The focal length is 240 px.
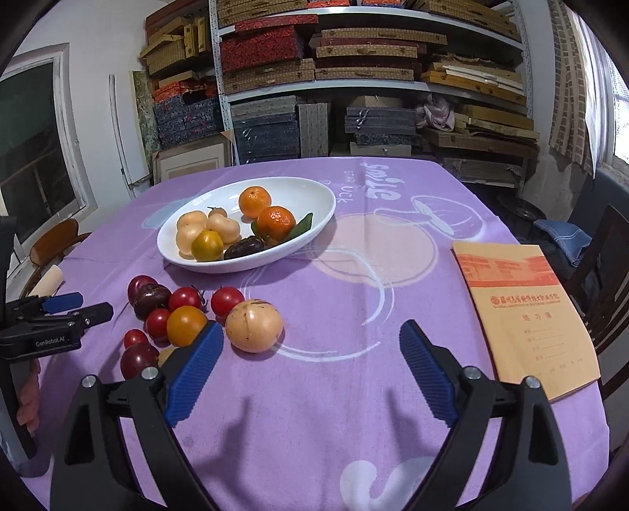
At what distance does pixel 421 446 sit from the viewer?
0.107 metres

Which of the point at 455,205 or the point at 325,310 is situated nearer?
the point at 325,310

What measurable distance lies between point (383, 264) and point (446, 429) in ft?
0.598

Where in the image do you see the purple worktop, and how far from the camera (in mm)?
(353, 413), 136 mm

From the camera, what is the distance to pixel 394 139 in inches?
46.18

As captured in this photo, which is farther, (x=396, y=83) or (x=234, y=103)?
(x=234, y=103)

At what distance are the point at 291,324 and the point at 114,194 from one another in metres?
1.615

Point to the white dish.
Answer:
[308, 202]

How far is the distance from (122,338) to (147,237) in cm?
25.2

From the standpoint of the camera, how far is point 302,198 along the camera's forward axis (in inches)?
14.98

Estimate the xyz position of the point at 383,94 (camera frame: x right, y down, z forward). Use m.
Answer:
(0.439, -0.979, 1.141)

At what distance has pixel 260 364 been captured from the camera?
0.572ft

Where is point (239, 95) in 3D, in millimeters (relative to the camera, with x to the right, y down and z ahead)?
(-412, -961, 1136)

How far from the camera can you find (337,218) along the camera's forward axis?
35.2 cm

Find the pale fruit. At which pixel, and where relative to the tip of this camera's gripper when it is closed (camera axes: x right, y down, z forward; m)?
[254,325], offset (-0.042, 0.012, 0.039)

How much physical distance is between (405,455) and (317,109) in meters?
1.444

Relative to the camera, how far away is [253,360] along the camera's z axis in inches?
6.98

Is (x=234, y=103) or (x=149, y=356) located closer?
(x=149, y=356)

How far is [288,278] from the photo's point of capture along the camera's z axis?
254 millimetres

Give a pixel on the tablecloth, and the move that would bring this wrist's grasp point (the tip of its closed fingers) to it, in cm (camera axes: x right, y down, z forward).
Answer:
(353, 354), offset (3.3, 3.7, 4.5)

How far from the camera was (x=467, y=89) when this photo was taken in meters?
0.848
